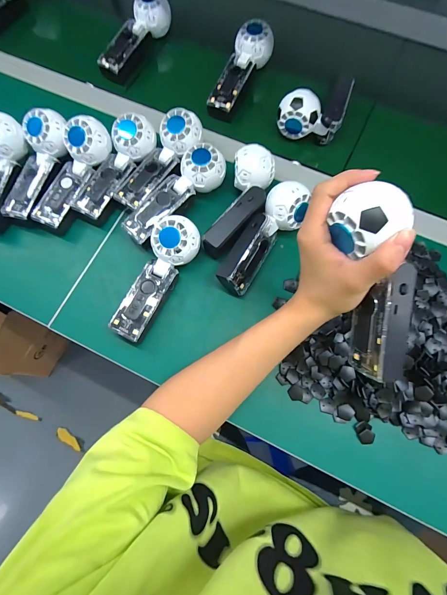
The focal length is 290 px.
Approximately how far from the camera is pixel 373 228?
220 mm

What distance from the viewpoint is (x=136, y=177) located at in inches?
16.73

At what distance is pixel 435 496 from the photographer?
468mm

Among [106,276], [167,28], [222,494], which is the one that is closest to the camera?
[222,494]

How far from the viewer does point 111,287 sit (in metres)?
0.412

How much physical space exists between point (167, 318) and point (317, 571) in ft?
1.037

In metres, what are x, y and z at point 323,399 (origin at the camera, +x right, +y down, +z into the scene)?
(0.123, 0.126, 0.364)

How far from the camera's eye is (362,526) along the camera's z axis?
38.2 centimetres

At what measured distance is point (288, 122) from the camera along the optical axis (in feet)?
1.471

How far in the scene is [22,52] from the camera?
0.607 metres

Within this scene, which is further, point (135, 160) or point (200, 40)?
point (200, 40)

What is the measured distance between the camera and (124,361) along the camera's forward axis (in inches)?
14.98

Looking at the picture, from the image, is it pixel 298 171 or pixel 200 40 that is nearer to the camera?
pixel 298 171

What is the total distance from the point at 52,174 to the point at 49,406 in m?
0.972

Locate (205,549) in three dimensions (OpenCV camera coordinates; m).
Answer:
(-0.018, 0.250, 0.291)

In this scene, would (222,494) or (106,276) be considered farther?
(106,276)

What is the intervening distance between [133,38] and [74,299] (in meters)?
0.461

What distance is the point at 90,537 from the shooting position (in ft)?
0.676

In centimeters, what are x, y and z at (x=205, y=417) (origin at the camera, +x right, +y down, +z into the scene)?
(-1.9, 12.5, 30.7)

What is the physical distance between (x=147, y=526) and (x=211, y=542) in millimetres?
109

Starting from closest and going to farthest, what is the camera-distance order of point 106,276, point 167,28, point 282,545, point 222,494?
point 282,545 < point 222,494 < point 106,276 < point 167,28

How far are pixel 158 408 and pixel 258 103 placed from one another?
1.800ft

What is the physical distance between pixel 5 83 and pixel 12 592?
0.693m
